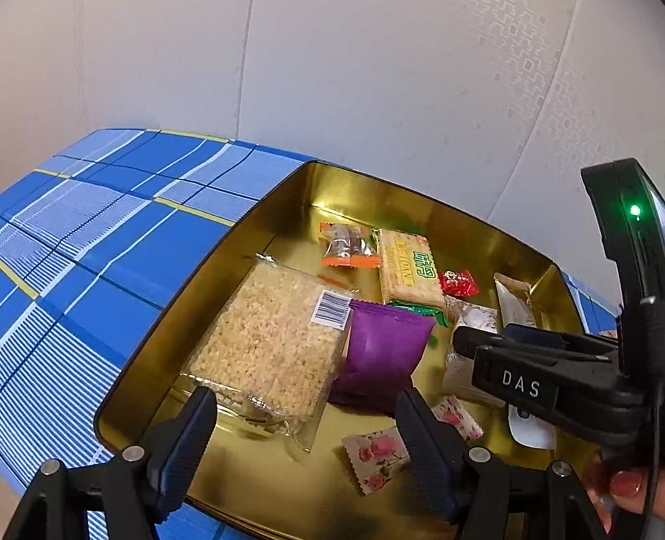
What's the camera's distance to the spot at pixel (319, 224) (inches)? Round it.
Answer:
11 in
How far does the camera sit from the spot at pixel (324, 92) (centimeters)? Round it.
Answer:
36 cm
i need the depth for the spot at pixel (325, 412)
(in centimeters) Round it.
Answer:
16 cm
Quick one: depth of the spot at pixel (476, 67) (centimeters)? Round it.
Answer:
29 cm
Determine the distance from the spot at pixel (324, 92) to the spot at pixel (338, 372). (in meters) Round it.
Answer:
0.35 m
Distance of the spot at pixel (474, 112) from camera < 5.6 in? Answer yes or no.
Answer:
no
